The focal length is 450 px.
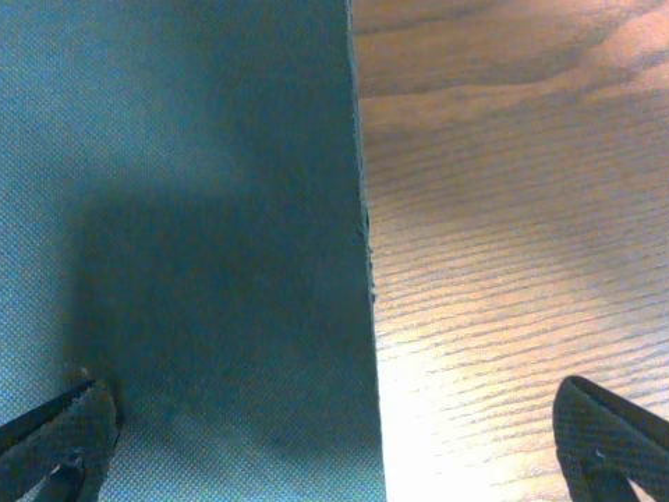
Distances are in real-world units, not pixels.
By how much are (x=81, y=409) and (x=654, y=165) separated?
0.786ft

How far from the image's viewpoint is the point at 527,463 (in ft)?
0.653

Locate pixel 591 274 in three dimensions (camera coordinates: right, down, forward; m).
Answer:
(0.115, 0.010, 0.203)

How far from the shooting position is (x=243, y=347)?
10.5cm

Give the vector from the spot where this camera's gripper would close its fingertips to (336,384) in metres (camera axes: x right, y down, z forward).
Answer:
(0.002, -0.003, 0.012)

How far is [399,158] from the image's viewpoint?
0.197 m

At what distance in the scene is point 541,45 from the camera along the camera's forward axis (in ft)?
0.668

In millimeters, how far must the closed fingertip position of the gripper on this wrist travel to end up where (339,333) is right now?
20

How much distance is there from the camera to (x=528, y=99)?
202mm

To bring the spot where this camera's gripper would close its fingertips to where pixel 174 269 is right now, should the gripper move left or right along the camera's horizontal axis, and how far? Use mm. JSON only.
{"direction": "left", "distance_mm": 35}

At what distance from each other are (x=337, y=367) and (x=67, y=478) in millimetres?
58

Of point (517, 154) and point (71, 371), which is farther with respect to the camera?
point (517, 154)

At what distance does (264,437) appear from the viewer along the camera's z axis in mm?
104

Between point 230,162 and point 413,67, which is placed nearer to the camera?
point 230,162

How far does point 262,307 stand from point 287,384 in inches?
0.74

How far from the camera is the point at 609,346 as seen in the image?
20.3cm

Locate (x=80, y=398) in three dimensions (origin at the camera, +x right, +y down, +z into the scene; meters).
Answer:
(-0.049, 0.028, 0.086)

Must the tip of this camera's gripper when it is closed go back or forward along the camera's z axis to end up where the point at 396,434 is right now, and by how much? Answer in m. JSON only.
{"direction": "forward", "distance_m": 0.100}

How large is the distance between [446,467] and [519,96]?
0.166m

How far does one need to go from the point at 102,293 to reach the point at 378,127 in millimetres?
134

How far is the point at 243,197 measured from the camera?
108 mm

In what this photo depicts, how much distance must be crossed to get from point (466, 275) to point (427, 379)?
0.048 metres

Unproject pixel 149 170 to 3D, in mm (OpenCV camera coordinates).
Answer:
(-44, -19, 107)

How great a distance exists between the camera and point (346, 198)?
0.109 m
